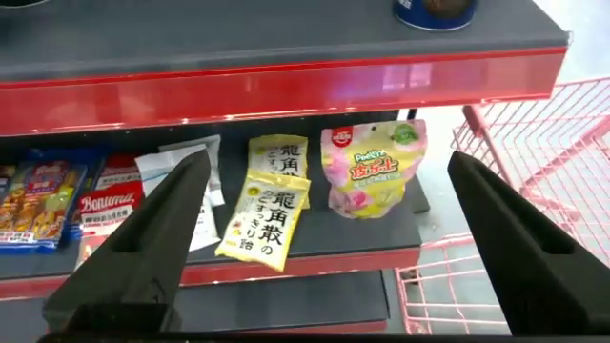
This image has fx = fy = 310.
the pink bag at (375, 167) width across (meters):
0.16
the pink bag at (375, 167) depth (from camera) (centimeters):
52
